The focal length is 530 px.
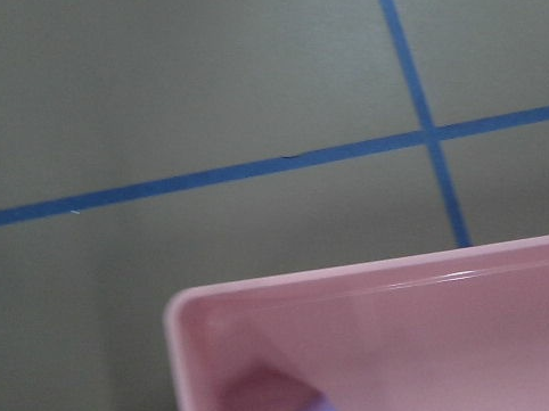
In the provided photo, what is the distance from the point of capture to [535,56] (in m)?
0.381

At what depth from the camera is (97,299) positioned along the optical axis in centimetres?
33.7

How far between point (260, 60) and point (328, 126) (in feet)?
0.221

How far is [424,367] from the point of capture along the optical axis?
33.2 centimetres

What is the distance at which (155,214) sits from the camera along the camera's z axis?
0.349 metres

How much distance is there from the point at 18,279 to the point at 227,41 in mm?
212

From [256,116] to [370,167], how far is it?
0.281 feet

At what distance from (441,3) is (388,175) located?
13.7cm

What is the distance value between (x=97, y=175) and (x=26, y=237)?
0.059 metres

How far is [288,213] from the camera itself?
35.2 centimetres

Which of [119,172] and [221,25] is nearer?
[119,172]

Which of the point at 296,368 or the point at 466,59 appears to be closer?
the point at 296,368

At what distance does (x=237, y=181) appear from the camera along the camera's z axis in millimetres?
356

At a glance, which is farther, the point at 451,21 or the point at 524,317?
the point at 451,21

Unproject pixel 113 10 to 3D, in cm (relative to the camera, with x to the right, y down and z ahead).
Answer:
(-11.4, -13.7, 37.7)

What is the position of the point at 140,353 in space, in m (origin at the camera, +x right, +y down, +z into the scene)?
(-0.084, 0.093, 0.331)

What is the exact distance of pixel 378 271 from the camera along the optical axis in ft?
0.836

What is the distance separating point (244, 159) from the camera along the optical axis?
35.9cm

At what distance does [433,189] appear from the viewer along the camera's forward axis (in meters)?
0.359

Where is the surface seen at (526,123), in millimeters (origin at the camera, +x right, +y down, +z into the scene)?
(177, -58, 371)

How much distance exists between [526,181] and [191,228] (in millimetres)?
230
